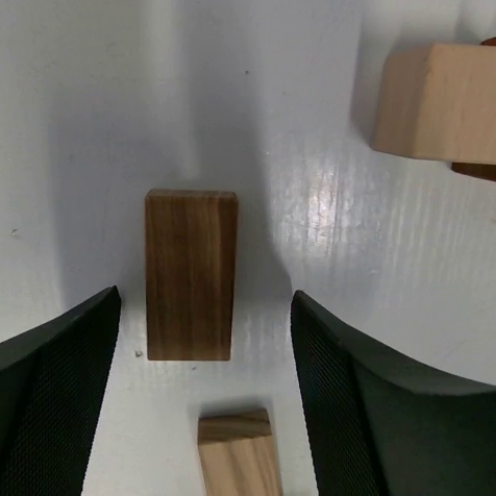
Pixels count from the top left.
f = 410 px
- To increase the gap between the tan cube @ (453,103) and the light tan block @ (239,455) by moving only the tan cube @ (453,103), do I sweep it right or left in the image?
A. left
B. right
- B
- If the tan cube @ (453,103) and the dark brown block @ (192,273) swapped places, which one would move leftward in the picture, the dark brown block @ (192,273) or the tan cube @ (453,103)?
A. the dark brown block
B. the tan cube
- B
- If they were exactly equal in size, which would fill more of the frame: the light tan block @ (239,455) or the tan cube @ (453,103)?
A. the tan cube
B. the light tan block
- A
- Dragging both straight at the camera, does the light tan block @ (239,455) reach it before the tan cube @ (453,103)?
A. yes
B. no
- B
